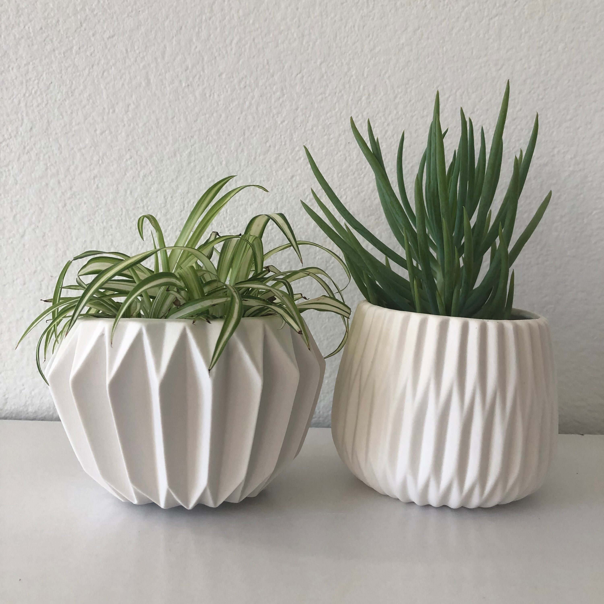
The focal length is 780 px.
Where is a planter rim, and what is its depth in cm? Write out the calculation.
Location: (170, 320)
Opposite edges: (73, 324), (285, 324)
Span in pixels = 285 - 73 = 212 px
True span: about 12.0 cm
Depth = focal length * true span / span in pixels = 780 * 12.0 / 212 = 44.2 cm
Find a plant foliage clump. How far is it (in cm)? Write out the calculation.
Location: (191, 280)
Opposite edges: (49, 299), (343, 263)
Span in pixels = sqrt((343 - 49)^2 + (299 - 263)^2) = 296 px
True span: about 18.3 cm
Depth = focal length * true span / span in pixels = 780 * 18.3 / 296 = 48.2 cm
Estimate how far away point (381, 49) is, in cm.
62.0
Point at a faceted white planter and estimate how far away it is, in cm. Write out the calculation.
Location: (183, 406)
Opposite edges: (55, 403), (314, 408)
Span in pixels = sqrt((314 - 55)^2 + (408 - 403)^2) = 259 px
True span: about 15.0 cm
Depth = focal length * true span / span in pixels = 780 * 15.0 / 259 = 45.2 cm
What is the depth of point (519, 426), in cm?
47.2
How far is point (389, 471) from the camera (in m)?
0.486
